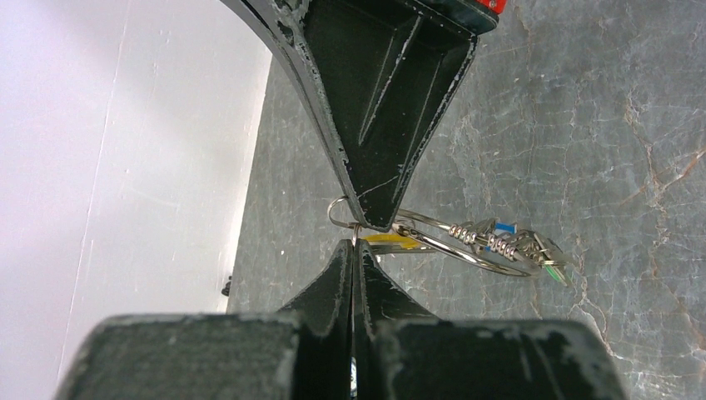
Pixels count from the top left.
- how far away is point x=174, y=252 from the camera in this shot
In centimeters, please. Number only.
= 63.5
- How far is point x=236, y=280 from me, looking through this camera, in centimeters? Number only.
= 66.9
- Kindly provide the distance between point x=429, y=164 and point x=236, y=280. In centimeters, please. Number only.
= 44.5
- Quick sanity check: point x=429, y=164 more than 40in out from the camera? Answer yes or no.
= no
